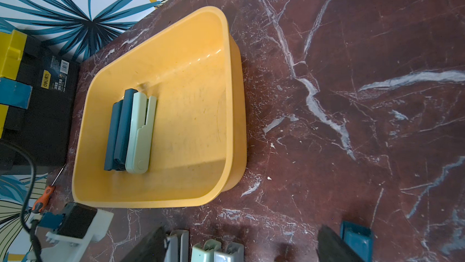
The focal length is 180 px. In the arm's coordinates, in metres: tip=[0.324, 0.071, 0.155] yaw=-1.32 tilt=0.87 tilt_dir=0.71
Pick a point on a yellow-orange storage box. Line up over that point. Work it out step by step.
Yellow-orange storage box: at (192, 111)
Where the gripper would land: (297, 210)
Gap right in the picture ≈ -0.169 m
Gap up in the picture ≈ 0.145 m
Picture right, in the arm's axes = (cos(yaw), sin(yaw)) = (cos(-1.32), sin(-1.32)) = (0.248, -0.969)
Picture up, in the arm's axes = (-sin(yaw), cos(yaw)) = (0.969, 0.248)
Move = gap right × picture right + gap up × picture up = -0.169 × (0.248, -0.969) + 0.145 × (0.969, 0.248) = (0.099, 0.200) m
Goal = tip + move = (0.324, 0.071) + (0.099, 0.200) = (0.423, 0.271) m
Distance to move = √(0.099² + 0.200²) = 0.223 m
Lined up to begin with (within 0.02 m)? 0.223 ≥ 0.02, so no
